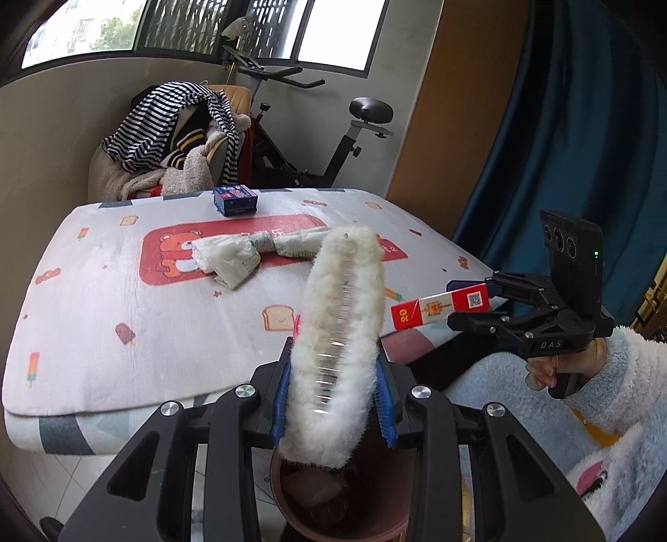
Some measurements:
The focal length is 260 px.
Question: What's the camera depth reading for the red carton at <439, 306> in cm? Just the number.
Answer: 22.9

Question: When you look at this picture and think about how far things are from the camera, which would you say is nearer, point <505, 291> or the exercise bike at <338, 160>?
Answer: point <505, 291>

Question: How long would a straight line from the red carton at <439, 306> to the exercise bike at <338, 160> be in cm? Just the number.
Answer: 106.3

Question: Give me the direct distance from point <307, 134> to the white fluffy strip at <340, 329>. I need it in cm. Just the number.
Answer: 146.2

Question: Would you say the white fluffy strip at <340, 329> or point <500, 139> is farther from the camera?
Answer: point <500, 139>

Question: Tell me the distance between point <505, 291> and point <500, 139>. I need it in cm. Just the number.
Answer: 71.2

